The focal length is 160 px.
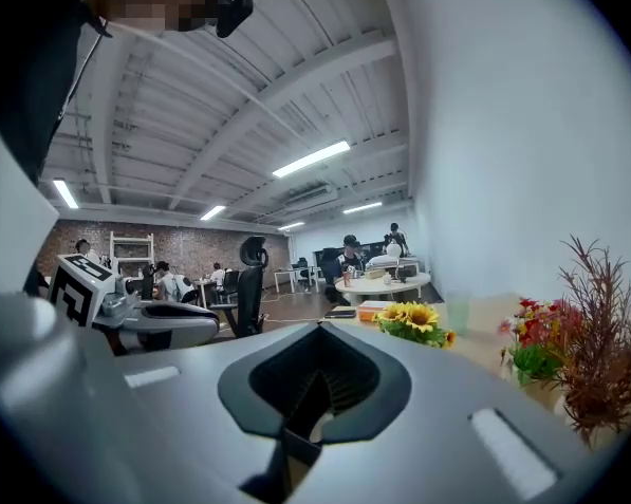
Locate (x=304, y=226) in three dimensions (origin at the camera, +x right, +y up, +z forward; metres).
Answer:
(-0.360, 0.854, 5.289)

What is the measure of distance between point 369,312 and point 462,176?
1304 mm

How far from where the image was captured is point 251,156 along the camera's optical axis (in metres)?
2.55

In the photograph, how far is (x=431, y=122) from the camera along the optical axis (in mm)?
1075

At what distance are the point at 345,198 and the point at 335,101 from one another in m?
3.07

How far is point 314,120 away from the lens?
1.93 m

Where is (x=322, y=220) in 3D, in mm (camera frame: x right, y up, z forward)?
(242, 1056, 5194)

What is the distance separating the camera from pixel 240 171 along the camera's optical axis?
293.9 centimetres

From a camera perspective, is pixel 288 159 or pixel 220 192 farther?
pixel 220 192

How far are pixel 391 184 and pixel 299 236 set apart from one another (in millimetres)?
3280

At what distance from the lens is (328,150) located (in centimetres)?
182.8

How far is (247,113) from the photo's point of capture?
4.538 feet

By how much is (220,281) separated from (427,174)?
5.05 metres

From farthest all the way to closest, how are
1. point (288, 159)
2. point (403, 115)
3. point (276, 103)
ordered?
1. point (288, 159)
2. point (403, 115)
3. point (276, 103)

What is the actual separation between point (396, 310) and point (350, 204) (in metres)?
5.05

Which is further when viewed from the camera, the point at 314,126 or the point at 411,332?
the point at 314,126

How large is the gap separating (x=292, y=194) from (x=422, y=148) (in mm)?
3423

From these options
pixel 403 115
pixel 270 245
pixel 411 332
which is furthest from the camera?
pixel 270 245

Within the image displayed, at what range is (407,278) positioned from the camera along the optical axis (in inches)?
55.60

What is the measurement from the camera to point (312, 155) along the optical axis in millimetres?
1922

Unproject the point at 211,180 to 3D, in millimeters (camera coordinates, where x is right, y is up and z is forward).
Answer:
(-2296, 1555, 2970)

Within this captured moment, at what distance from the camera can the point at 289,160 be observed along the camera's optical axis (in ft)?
9.40

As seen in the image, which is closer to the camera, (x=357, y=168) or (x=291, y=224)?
(x=357, y=168)
